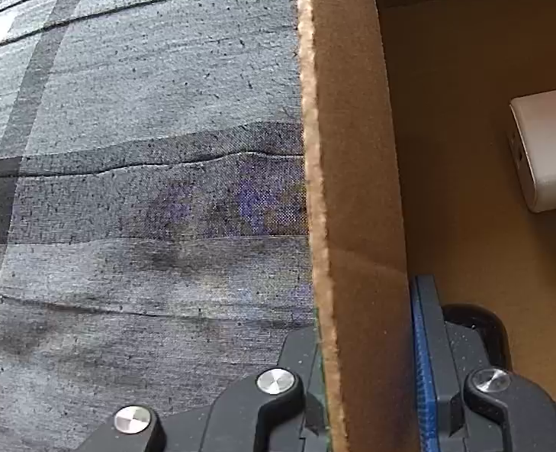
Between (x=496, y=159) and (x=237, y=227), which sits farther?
(x=237, y=227)

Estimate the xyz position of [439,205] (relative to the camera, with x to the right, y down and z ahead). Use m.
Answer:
(0.063, -0.007, 0.178)

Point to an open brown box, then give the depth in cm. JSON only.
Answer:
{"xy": [341, 116], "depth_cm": 9.2}

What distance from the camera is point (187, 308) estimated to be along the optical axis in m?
0.196

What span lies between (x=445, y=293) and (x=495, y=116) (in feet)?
0.258

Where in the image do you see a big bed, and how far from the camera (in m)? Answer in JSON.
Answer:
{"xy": [97, 70], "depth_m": 0.267}

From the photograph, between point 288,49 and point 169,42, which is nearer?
point 288,49

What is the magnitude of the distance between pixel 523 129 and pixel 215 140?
0.136m

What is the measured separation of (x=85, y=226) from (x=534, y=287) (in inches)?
8.11

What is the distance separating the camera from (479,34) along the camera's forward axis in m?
0.195

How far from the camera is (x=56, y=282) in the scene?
22.1cm

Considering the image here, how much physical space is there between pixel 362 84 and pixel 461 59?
0.373ft

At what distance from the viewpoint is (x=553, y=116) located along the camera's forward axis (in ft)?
0.482

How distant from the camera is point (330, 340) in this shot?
0.073m

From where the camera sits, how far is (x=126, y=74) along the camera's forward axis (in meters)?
0.258

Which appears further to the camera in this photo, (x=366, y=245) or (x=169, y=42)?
(x=169, y=42)

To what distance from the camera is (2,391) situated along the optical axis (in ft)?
0.698

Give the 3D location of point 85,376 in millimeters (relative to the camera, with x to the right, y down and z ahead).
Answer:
(-92, 70, 201)

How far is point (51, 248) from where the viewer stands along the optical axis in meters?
0.230
